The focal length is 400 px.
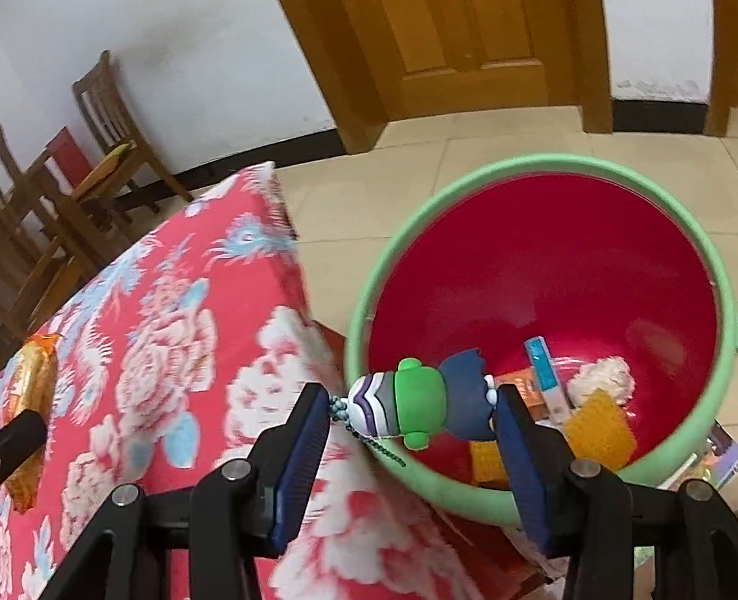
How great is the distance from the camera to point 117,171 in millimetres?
1448

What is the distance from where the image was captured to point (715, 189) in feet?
2.501

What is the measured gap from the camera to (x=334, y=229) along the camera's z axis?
1247 millimetres

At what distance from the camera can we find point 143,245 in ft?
1.376

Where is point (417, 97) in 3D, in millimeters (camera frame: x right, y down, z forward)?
(174, -796, 1412)

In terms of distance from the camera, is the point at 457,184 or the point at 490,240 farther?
the point at 490,240

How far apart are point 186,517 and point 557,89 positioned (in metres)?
1.550

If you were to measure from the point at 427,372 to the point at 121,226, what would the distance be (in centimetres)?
183.9

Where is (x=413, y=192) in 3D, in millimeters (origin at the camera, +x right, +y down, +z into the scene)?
(135, -334, 1207)

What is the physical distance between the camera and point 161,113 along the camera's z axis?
154.9cm

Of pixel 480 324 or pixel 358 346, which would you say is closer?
pixel 358 346

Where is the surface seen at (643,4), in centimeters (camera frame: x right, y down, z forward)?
(73.3, -82.9, 66.6)

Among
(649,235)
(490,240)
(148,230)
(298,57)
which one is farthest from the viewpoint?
(148,230)

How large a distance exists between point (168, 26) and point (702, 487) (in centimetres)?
181.7

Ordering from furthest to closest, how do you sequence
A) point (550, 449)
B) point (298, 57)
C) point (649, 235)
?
point (298, 57) > point (649, 235) > point (550, 449)

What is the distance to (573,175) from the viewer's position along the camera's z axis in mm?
252

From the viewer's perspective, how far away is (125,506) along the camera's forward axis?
6.1 centimetres

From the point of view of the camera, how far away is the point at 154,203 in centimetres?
200.1

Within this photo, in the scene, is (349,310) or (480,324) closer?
(480,324)

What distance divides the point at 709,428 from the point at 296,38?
1435 millimetres

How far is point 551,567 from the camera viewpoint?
292mm

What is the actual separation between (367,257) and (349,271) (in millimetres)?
64

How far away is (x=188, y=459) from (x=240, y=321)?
99 millimetres
